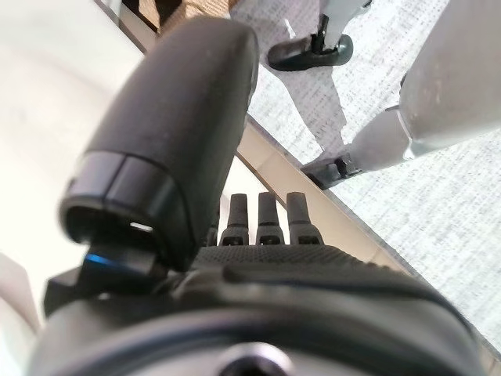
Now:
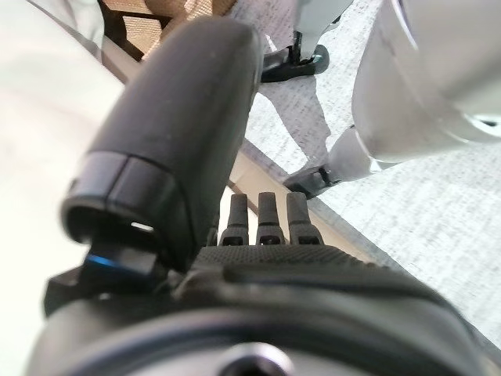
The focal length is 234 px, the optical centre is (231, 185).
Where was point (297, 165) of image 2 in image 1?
[311, 156]
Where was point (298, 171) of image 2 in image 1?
[312, 162]
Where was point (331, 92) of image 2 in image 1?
[353, 82]
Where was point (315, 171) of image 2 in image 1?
[330, 162]
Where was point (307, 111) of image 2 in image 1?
[326, 100]
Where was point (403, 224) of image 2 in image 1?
[414, 222]
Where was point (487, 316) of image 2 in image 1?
[486, 316]
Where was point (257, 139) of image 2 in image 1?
[273, 127]
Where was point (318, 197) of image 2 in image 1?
[331, 190]
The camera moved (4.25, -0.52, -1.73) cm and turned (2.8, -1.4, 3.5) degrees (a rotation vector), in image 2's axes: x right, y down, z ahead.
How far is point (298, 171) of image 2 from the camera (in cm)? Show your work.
Same point in image 1: (312, 162)
Lens distortion: small
Without the rotation = (312, 162) rotated by (-2.8, 1.4, -3.5) degrees = (317, 168)
Parallax in x = 317 - 298 = 19 px
Pixels from centre = 317 - 231 = 86 px
Depth = (focal length * move right - pixels from centre * move ahead) / parallax = (234 * 4.25 - 86 * (-1.73)) / 19 = (994.5 - (-148.78)) / 19 = 1143.28 / 19 = 60.2 cm
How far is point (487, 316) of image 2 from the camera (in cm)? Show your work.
Same point in image 1: (486, 316)
Lens distortion: too large to triangulate
Estimated depth ~ 50.1 cm
